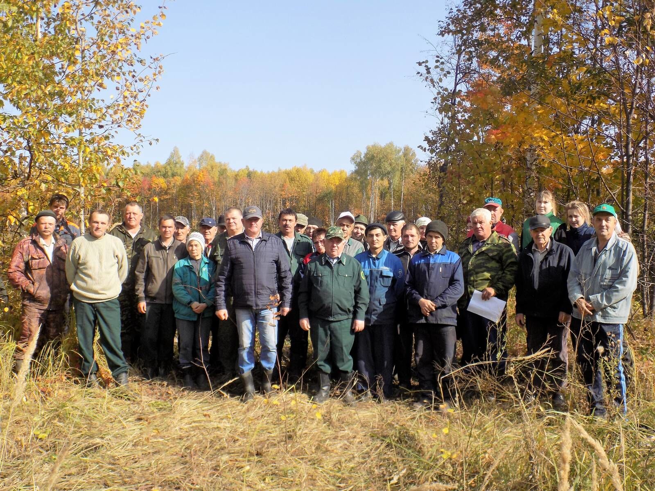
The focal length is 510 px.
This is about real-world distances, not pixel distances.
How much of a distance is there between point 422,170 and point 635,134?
3267 cm

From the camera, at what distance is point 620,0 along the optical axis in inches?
219

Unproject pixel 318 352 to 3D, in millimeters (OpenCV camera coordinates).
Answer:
(-95, 1113, 5328)

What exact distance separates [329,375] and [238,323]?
1.12 meters

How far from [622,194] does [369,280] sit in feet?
10.4

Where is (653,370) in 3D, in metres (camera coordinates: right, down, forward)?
(3.07, 1.18, 4.84)

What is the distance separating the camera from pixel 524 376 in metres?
4.16

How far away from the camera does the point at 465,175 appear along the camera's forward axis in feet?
26.8

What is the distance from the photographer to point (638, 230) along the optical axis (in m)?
6.15

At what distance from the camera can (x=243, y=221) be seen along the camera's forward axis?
18.3 feet

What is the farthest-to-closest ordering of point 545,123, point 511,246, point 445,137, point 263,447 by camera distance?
1. point 445,137
2. point 545,123
3. point 511,246
4. point 263,447

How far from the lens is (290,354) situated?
5.96m

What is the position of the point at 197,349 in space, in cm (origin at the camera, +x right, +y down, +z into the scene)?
(-151, 121, 598)

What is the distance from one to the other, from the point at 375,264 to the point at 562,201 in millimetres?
3417

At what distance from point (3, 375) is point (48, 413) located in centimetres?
61

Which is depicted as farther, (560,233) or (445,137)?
(445,137)

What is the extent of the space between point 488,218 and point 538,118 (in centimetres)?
208

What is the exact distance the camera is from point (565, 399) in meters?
4.22

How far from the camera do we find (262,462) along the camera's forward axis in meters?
3.70

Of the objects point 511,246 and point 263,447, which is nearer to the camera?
point 263,447

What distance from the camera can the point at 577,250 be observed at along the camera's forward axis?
17.4 ft

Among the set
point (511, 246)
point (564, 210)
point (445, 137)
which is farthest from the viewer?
point (445, 137)

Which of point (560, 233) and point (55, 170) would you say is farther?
point (55, 170)
